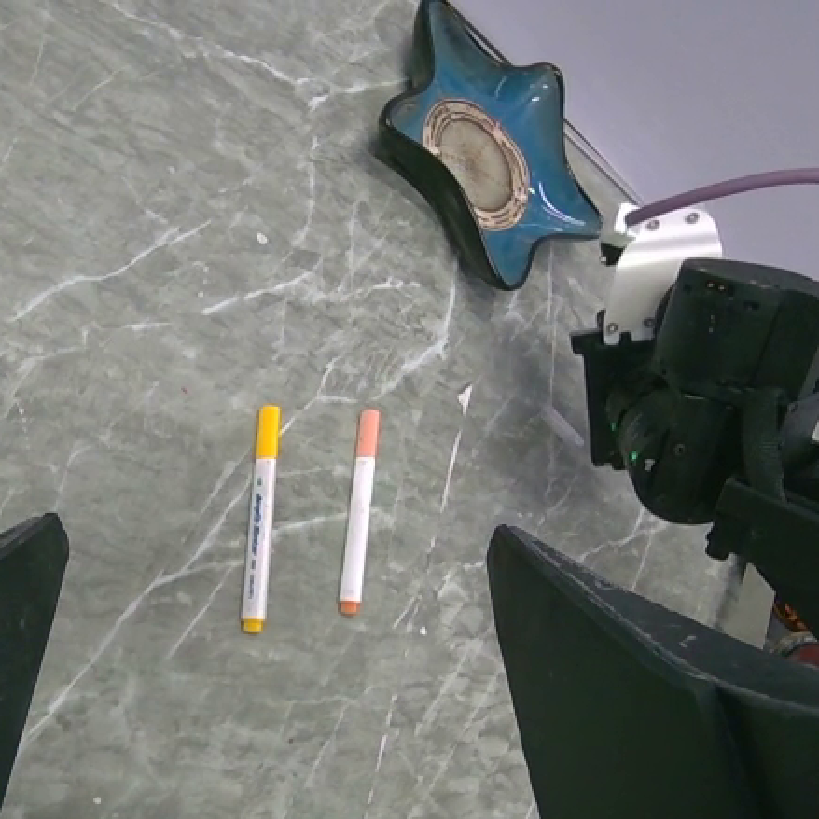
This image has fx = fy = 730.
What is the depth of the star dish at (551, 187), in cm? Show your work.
Physical size ≈ 18.3 cm
Edge pixels: (412, 39), (567, 240)
Apparent size = √((567 − 412)² + (240 − 39)²) = 254 px
Depth = focal length × physical size ÷ apparent size = 730 × 18.3 ÷ 254 = 52.6 cm
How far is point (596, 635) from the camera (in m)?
0.094
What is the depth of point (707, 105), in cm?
60.3
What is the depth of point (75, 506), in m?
0.348
